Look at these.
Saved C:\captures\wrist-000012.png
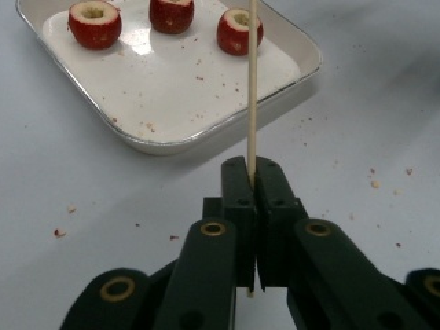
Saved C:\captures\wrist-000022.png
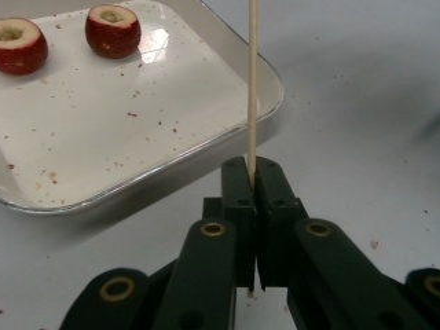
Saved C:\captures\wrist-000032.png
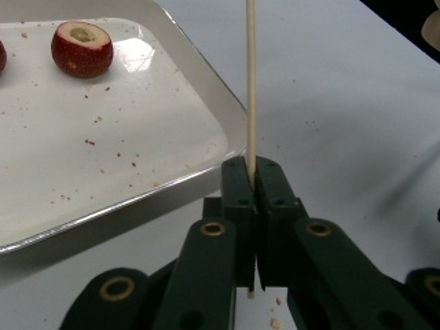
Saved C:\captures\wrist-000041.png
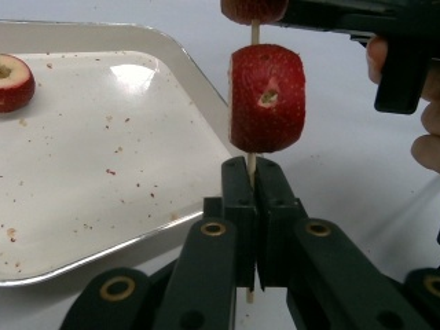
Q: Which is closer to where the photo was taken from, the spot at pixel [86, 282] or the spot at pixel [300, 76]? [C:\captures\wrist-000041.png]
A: the spot at pixel [300, 76]
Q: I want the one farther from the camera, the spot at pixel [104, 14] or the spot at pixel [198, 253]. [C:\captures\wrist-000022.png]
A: the spot at pixel [104, 14]
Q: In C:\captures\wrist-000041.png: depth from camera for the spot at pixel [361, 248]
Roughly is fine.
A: 19 centimeters
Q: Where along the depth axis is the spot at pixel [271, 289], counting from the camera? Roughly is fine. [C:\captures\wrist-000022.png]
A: 12 centimeters
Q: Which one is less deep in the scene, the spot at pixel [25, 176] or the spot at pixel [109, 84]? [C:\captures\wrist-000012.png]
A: the spot at pixel [25, 176]
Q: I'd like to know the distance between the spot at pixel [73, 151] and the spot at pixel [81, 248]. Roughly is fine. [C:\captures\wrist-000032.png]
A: 5 centimeters
